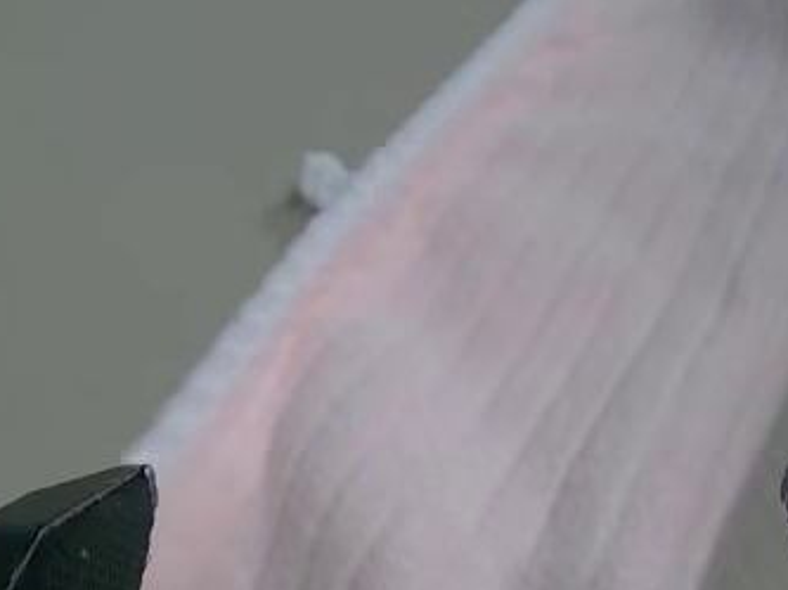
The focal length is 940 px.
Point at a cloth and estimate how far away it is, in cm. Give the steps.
Location: (576, 389)
Edge pixels: (227, 327), (725, 529)
Size in the image = √((725 - 227)² + (529 - 327)²) = 537 px
Real size ≈ 11.3 cm
Distance = focal length × real size / size in the image = 940 × 11.3 / 537 = 19.8 cm
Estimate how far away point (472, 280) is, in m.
0.218
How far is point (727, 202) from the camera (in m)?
0.240
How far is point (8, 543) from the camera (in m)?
0.073
